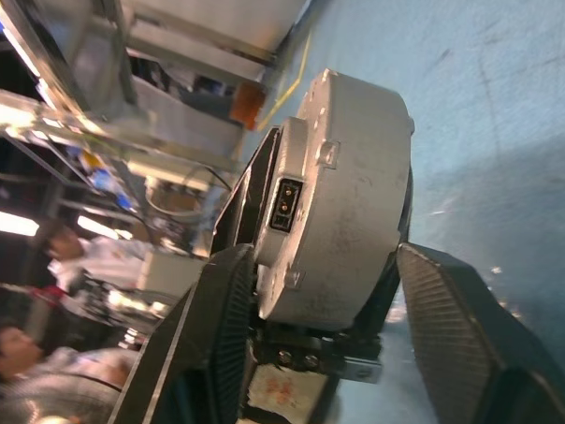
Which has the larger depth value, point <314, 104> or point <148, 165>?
Point <148, 165>
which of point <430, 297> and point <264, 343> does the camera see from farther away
Point <264, 343>
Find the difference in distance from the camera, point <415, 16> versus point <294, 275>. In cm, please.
19.6 cm
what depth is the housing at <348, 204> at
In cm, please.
9.3 cm
